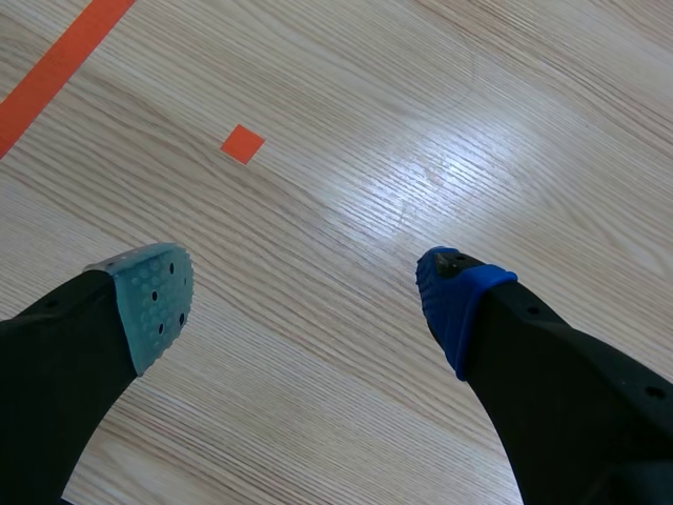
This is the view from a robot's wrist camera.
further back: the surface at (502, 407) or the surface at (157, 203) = the surface at (157, 203)
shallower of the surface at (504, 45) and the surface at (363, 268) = the surface at (363, 268)
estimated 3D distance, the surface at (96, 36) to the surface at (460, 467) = 0.344m
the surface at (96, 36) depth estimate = 0.250m
